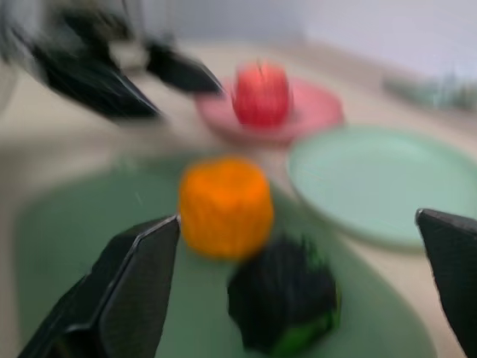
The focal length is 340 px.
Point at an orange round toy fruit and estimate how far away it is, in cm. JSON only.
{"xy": [224, 194], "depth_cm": 21.3}
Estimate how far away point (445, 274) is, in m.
0.084
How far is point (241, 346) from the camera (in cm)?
18.5
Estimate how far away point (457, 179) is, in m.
0.327
